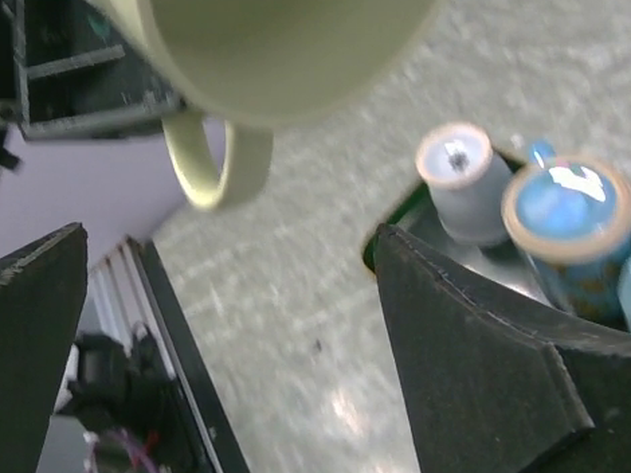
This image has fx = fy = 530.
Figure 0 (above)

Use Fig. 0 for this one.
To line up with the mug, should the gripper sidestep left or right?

right

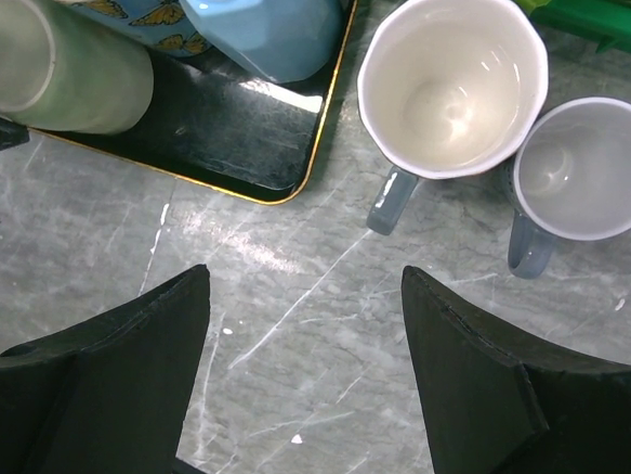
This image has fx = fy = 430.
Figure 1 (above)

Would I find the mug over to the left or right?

right

